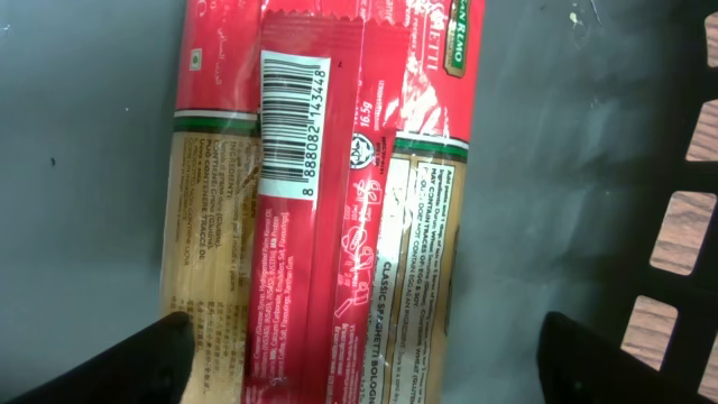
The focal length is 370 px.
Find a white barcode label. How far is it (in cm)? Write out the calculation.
Pixel: (295, 74)
Opposite edges: (282, 196), (296, 55)
Span in pixels = √((296 − 282)² + (196 − 55)²) = 142 px
Real span ≈ 3.3 cm
Depth = focal length × real span ÷ span in pixels = 370 × 3.3 ÷ 142 = 8.6 cm
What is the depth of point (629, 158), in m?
0.130
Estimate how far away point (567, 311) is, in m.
0.136
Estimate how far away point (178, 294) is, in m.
0.089
